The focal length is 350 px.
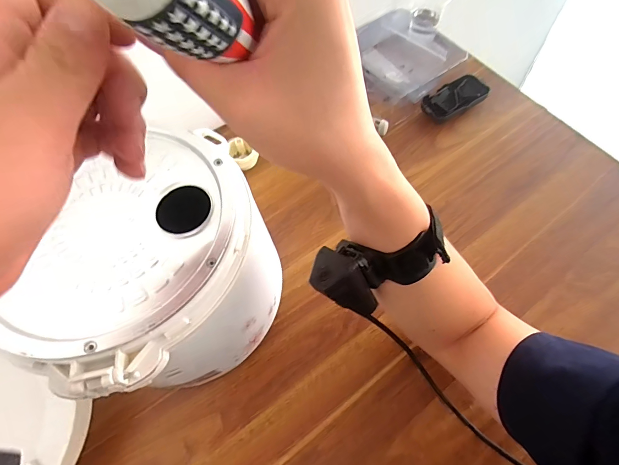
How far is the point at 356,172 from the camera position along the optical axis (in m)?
0.19

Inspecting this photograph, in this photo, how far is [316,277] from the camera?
24.6cm

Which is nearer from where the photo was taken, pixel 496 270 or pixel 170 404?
pixel 170 404

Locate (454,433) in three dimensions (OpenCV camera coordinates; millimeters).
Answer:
(151, 207, 344)

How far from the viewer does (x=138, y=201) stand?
284 millimetres

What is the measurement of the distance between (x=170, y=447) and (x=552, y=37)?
156.9 cm

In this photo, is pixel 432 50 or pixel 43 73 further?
pixel 432 50

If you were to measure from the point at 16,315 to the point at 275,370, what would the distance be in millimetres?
233

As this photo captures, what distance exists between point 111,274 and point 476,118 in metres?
0.55

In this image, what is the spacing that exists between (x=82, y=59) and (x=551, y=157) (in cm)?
58.4

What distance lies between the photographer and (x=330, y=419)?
0.36 m

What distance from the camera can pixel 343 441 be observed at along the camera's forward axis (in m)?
0.35

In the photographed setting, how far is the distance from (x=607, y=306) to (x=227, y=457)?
46.0cm

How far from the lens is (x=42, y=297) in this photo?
249 millimetres

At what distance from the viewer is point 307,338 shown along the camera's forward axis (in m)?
0.40

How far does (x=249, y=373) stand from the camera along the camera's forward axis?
1.294 ft

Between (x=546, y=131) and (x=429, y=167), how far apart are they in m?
0.20

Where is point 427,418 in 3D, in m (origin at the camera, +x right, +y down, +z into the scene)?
(0.126, 0.195, 0.354)

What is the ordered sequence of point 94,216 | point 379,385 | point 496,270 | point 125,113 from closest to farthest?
point 125,113
point 94,216
point 379,385
point 496,270

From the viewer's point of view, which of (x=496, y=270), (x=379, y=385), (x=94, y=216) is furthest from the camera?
(x=496, y=270)

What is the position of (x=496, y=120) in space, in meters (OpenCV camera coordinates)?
(0.319, -0.191, 0.560)

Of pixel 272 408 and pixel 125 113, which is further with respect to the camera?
pixel 272 408

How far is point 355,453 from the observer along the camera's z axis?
34.6 cm
